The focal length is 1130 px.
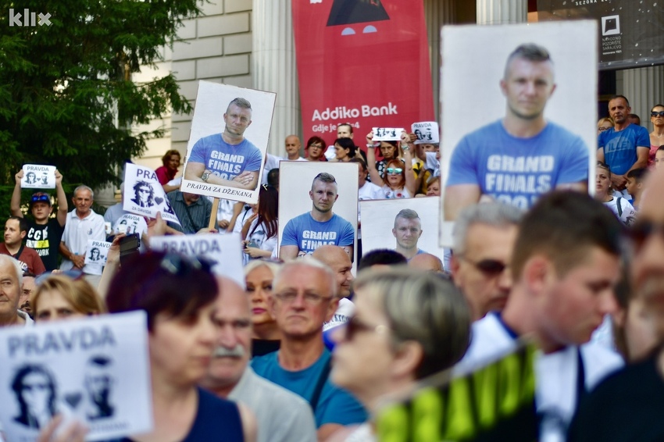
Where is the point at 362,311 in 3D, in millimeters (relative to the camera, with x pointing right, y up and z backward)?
(71, -215, -2670)

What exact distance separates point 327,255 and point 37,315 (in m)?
2.89

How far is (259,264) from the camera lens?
5.36 m

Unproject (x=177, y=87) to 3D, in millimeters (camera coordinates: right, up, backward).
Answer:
(-2673, 2321, -19547)

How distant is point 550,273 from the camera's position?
9.21 feet

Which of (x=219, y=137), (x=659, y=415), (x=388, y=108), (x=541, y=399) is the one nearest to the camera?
(x=659, y=415)

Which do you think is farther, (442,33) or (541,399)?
(442,33)

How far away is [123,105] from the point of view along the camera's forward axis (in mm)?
18609

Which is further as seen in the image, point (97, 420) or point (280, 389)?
point (280, 389)

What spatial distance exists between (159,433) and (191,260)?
52 cm

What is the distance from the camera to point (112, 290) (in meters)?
3.28

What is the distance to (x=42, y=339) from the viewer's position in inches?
112

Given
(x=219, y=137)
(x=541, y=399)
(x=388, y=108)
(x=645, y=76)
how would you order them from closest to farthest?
(x=541, y=399) → (x=219, y=137) → (x=388, y=108) → (x=645, y=76)

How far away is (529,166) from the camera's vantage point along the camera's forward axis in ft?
15.0

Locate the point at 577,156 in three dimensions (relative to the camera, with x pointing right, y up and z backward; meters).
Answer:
(1.01, 0.26, -4.62)

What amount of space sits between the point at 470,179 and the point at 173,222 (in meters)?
6.74

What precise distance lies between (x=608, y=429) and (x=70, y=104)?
668 inches

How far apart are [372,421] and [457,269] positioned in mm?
1263

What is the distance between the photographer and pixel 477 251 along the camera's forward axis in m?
3.57

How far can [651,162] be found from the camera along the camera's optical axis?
37.5 feet

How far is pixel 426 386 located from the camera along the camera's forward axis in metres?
1.77

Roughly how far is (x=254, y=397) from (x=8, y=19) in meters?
15.7
